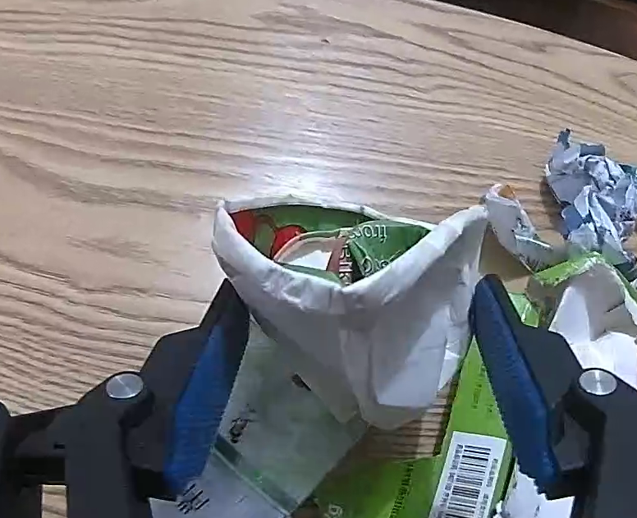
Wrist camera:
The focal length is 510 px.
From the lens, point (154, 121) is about 20.9 centimetres away.
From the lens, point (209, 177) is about 20.0 centimetres away.
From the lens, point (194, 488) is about 13.1 centimetres away.
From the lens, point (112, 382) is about 8.2 centimetres away.
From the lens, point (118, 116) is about 20.6 centimetres away.
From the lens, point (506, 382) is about 9.2 centimetres away.
